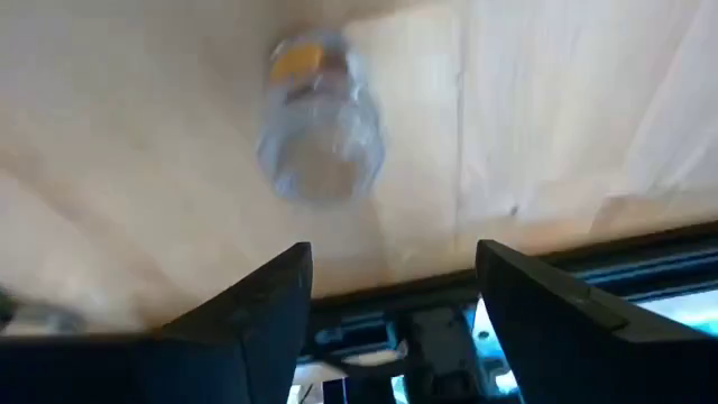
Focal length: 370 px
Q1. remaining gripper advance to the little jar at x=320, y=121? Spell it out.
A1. Eighteen millimetres

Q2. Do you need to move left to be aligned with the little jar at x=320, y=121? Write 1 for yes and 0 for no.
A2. 1

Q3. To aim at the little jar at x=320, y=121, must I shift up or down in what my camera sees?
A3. Up

